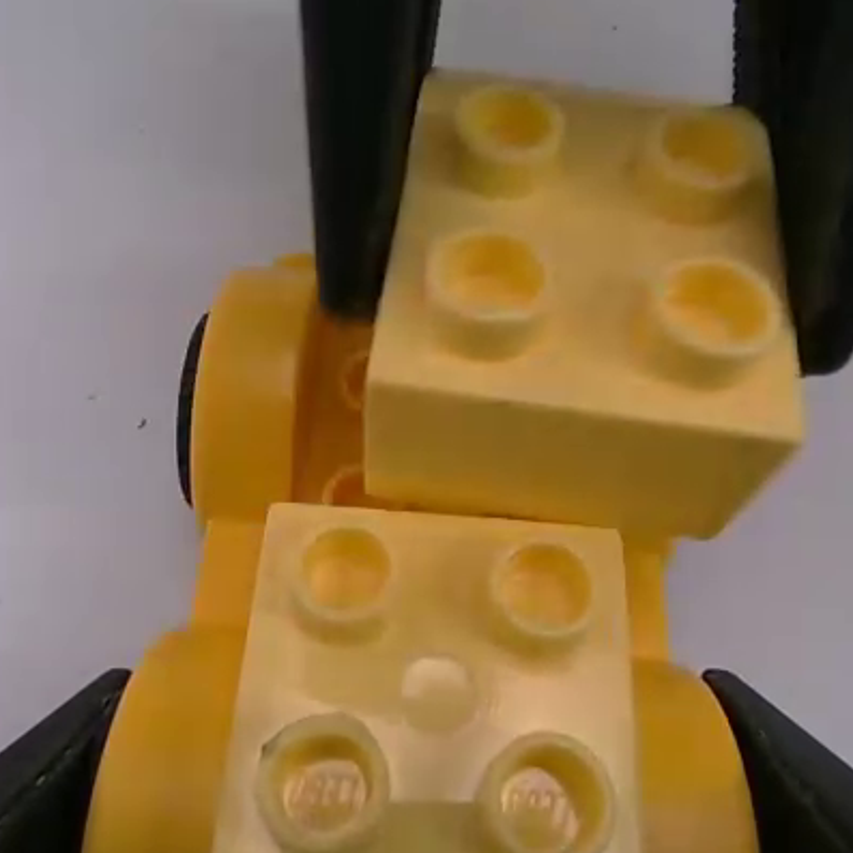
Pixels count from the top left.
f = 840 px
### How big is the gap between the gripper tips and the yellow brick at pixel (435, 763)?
3.2 cm

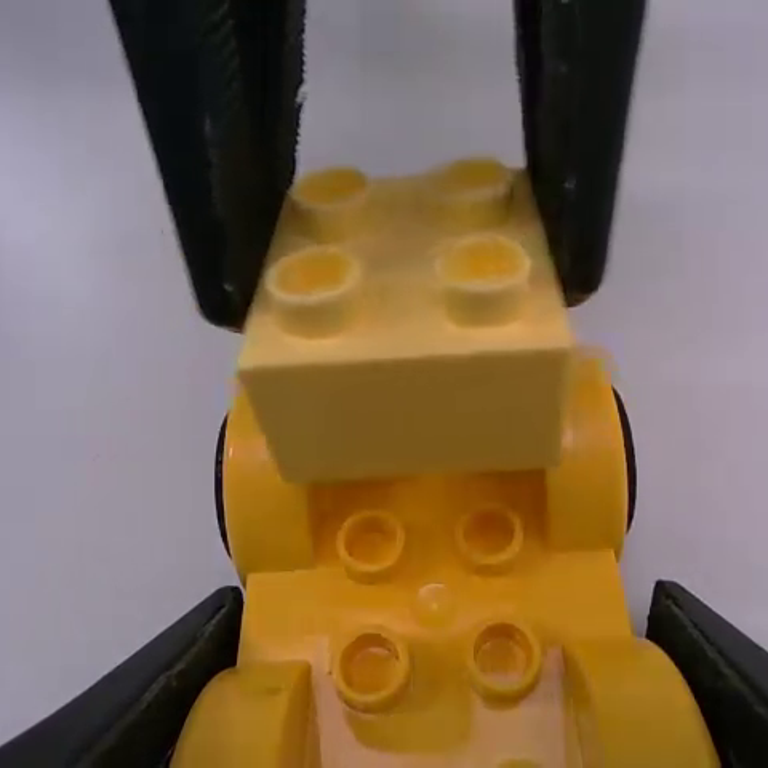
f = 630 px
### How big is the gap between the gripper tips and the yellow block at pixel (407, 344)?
5.3 cm

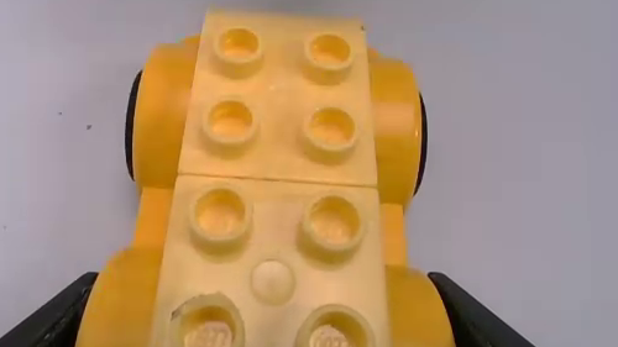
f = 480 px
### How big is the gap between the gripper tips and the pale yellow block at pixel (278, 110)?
4.0 cm

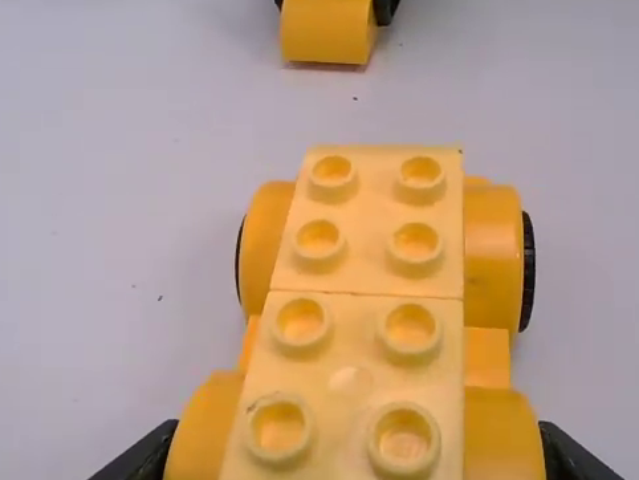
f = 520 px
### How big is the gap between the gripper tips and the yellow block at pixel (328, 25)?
14.5 cm

